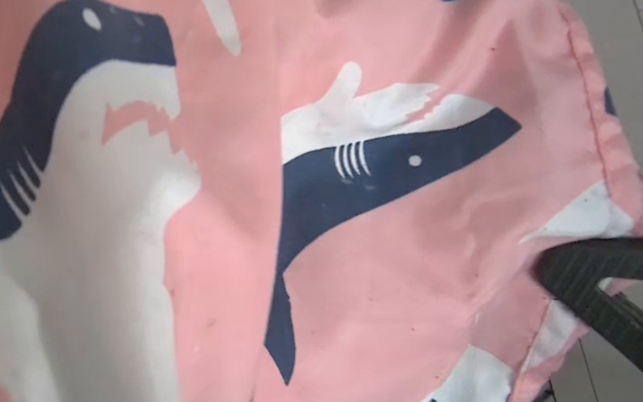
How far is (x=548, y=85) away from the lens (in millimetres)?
226

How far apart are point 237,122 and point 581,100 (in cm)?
14.4

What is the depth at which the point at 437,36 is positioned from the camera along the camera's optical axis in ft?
0.698

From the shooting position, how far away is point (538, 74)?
0.741 feet

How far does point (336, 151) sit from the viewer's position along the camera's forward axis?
19.5 cm

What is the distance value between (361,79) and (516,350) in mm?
119

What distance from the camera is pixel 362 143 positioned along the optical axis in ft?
0.659

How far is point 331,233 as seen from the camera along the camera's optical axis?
192 millimetres

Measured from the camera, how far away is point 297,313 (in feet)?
0.602

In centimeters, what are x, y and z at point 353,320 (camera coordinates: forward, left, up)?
(19.5, -0.7, -3.7)

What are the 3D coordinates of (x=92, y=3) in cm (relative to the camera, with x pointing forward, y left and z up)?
(10.4, 4.6, 3.8)

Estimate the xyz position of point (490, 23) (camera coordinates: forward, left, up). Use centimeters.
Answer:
(21.9, -5.2, 5.7)

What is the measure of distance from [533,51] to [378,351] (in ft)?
0.363

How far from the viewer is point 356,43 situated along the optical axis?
18.8 cm

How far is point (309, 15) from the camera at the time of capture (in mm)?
173
